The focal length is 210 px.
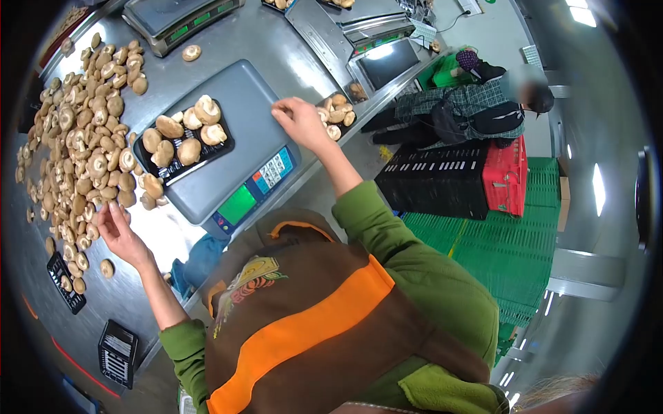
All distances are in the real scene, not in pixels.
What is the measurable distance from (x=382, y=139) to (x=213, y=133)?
1604 mm

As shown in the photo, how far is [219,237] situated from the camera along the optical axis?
0.477 m

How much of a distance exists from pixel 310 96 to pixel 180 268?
65.2cm

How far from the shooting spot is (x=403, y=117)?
1.171m

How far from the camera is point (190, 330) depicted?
258 mm

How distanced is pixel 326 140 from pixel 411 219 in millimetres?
1546

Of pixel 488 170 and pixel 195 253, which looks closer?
pixel 195 253

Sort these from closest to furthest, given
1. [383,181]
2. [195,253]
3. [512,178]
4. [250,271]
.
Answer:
1. [250,271]
2. [195,253]
3. [512,178]
4. [383,181]

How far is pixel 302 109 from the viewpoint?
365 millimetres

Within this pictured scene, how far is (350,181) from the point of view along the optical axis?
1.287 feet

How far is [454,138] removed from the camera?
1.043 meters

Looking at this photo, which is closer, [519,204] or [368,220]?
[368,220]

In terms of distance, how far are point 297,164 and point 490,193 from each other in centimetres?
125.5

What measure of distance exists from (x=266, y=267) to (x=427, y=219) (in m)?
1.643

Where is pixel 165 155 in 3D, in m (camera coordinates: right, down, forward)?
(-0.304, -0.084, 0.298)

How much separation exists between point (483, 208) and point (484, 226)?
0.447ft

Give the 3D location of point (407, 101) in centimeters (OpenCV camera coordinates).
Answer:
(48.8, -62.3, 116.3)

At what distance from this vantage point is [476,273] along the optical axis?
106.3 centimetres

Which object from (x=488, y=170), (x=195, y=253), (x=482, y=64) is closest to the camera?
(x=195, y=253)

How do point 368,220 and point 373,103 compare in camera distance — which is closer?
point 368,220

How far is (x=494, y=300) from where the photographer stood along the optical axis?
6.31 inches

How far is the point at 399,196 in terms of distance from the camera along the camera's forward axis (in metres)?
1.755

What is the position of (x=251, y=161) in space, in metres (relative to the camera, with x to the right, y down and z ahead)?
(-0.166, -0.082, 0.422)
